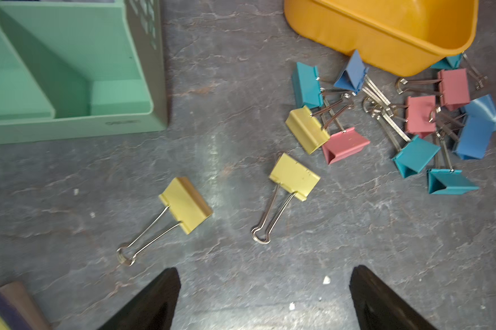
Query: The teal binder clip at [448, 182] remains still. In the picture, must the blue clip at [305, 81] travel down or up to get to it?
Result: Down.
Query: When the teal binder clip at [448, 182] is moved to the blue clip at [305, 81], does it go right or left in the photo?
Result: Left.
